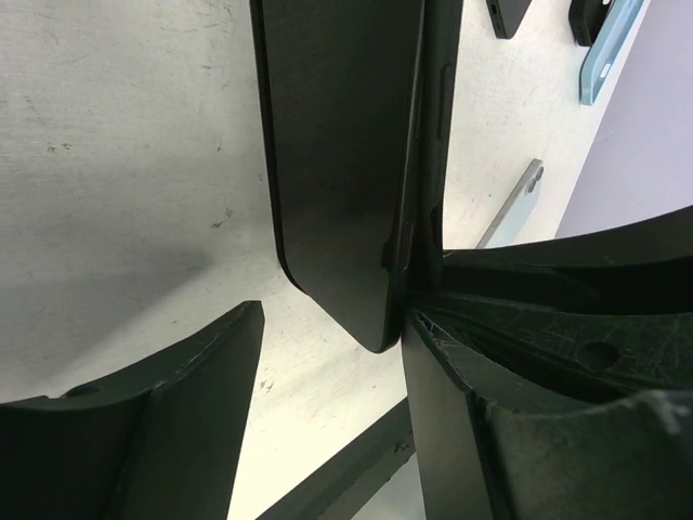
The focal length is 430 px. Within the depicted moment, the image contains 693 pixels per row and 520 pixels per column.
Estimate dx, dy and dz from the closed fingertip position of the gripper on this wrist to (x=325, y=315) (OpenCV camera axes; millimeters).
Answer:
(-6, 12, 97)

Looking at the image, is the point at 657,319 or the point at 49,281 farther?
the point at 49,281

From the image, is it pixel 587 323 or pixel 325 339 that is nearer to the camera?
pixel 587 323

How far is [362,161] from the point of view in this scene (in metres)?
0.127

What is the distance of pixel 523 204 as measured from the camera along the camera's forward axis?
456 millimetres

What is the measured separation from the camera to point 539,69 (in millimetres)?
360

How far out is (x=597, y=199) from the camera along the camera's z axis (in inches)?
28.41

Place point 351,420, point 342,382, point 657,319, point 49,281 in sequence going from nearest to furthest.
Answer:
point 657,319 < point 49,281 < point 342,382 < point 351,420

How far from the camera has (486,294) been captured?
0.136m

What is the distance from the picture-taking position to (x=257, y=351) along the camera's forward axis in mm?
146

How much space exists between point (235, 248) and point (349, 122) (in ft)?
0.243

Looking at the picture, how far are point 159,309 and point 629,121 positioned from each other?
2.545ft

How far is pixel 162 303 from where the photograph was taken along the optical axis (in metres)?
0.155

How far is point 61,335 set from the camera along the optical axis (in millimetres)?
130

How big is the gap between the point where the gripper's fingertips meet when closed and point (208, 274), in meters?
0.053

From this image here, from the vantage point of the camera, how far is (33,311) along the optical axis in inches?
4.76

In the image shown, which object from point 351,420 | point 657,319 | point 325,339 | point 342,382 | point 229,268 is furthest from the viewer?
point 351,420

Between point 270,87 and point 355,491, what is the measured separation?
39.4 cm

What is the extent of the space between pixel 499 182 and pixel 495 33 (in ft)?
0.488

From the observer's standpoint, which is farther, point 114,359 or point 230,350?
point 114,359

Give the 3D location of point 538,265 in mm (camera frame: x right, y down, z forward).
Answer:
(59, 0, 129)

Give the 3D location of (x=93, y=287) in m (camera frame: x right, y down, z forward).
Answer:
(-0.079, 0.007, 0.132)

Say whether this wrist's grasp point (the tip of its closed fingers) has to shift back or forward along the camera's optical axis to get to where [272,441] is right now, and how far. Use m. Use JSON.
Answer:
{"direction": "forward", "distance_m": 0.107}

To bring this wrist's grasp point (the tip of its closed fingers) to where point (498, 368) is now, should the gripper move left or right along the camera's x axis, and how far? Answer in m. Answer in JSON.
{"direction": "right", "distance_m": 0.038}

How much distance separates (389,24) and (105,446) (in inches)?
4.08

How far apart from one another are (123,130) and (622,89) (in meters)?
0.784

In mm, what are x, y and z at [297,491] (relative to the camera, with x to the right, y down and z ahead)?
(-35, 168, 313)
